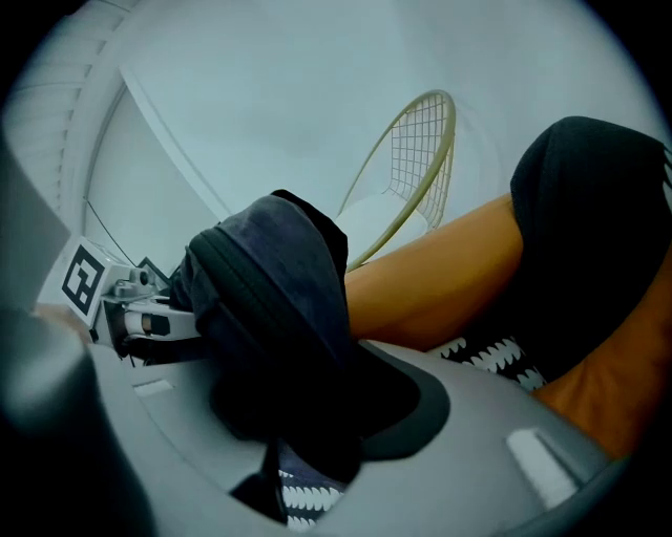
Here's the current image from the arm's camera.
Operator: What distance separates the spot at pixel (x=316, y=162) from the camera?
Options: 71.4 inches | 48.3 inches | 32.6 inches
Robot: 32.6 inches
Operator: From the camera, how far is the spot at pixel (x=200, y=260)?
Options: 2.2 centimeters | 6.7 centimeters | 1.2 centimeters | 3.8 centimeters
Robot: 6.7 centimeters
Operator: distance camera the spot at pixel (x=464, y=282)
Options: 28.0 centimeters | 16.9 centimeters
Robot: 16.9 centimeters
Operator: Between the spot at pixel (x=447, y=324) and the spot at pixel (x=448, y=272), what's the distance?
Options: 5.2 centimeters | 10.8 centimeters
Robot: 10.8 centimeters
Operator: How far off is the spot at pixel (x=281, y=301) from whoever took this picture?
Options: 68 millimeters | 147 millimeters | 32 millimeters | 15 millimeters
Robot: 68 millimeters
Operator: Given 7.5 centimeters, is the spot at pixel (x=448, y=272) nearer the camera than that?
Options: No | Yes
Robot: No
